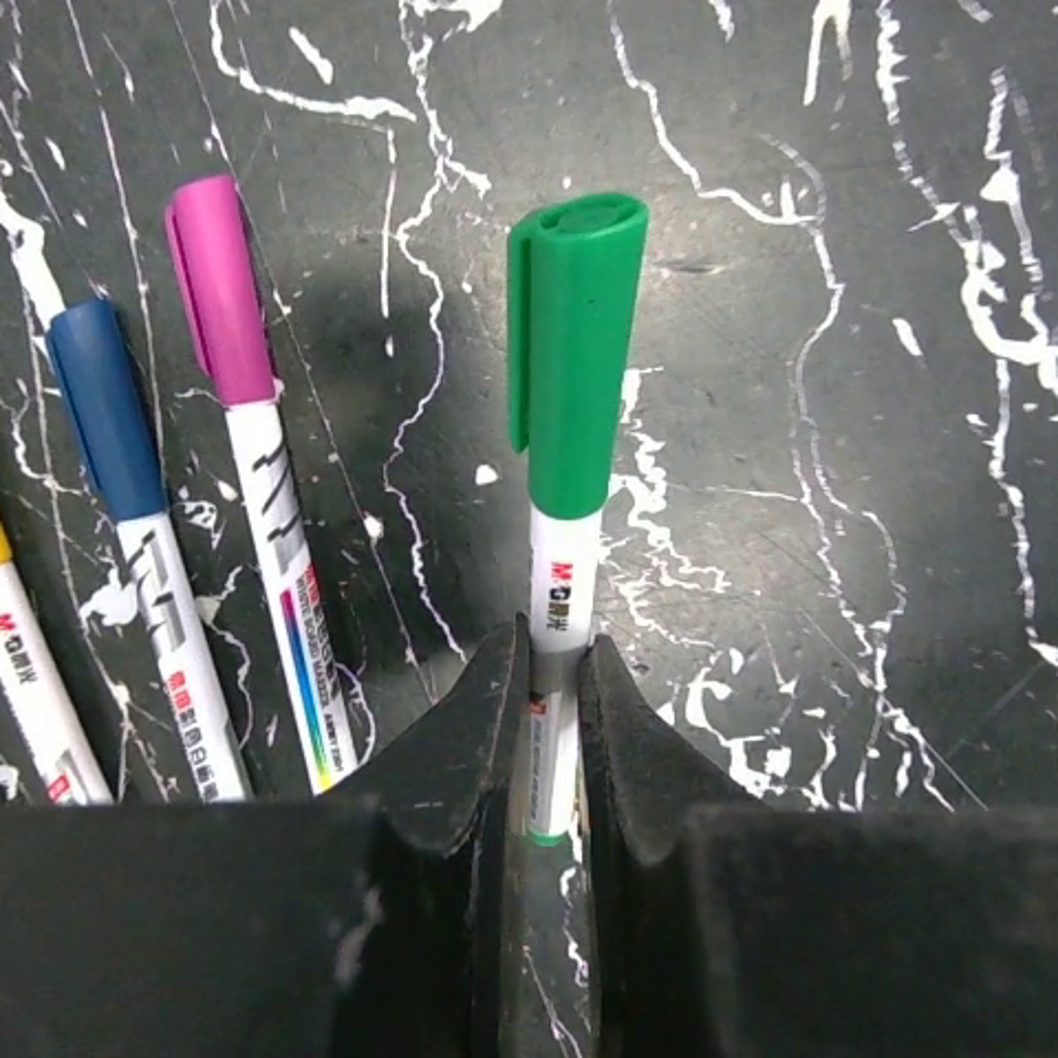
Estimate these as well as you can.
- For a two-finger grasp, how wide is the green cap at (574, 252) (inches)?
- About 0.5 inches
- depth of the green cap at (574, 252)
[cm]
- About 8.7 centimetres
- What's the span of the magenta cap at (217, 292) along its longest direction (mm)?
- About 41 millimetres
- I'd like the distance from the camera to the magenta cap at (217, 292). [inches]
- About 6.4 inches
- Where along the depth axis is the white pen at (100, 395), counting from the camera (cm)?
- About 16.3 centimetres
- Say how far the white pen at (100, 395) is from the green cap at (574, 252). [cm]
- About 11.7 centimetres
